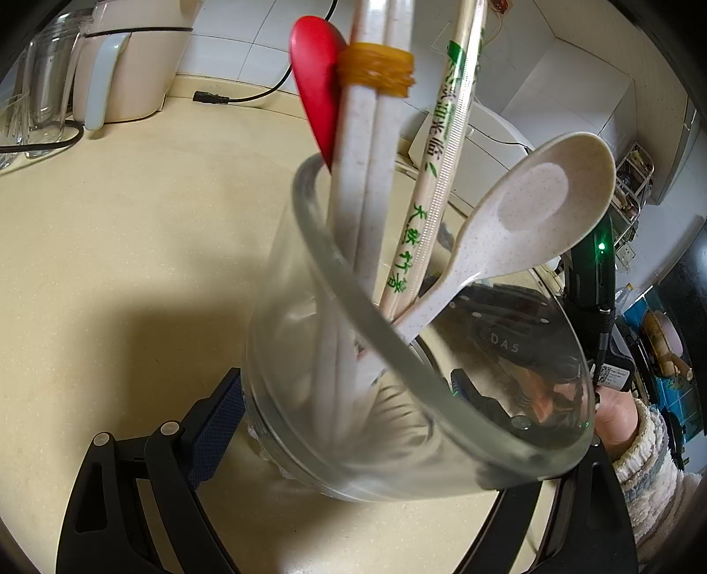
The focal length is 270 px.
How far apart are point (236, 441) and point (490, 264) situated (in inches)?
4.74

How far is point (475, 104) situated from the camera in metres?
0.363

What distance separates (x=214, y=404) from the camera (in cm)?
7.9

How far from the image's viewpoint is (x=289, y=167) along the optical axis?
28.0 cm

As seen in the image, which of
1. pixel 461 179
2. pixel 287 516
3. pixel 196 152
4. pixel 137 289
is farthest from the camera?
pixel 461 179

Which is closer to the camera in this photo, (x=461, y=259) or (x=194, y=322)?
(x=461, y=259)

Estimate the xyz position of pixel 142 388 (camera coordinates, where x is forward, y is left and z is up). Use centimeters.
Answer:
(9.3, 9.3, -4.0)

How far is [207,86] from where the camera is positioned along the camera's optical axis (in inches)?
12.15

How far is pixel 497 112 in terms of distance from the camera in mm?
557

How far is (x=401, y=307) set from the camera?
82 millimetres

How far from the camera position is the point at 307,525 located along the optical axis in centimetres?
8.8

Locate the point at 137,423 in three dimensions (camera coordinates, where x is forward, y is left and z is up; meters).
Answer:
(0.083, 0.091, -0.054)

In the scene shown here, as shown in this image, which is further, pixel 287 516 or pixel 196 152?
pixel 196 152

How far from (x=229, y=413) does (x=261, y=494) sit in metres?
0.042

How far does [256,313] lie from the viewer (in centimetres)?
14.3

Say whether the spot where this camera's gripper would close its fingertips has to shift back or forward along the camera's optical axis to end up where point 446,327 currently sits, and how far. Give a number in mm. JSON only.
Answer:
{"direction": "forward", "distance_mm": 88}

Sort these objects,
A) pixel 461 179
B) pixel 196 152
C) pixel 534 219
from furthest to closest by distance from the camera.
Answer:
pixel 461 179 > pixel 196 152 > pixel 534 219

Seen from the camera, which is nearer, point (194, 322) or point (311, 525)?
point (311, 525)

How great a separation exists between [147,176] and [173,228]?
3.15 inches

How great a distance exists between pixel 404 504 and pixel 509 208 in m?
0.142

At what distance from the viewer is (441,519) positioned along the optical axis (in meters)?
0.110

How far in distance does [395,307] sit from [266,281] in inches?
3.84

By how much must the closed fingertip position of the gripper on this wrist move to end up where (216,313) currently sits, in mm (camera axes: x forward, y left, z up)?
(6, 70, 28)

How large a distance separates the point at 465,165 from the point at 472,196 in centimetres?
5.8

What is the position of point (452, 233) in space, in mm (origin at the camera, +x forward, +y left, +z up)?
(373, -157, 98)

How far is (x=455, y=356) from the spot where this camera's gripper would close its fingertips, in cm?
11.5

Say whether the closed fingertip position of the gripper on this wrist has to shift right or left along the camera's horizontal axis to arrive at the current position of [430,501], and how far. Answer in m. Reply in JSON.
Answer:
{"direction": "right", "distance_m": 0.047}
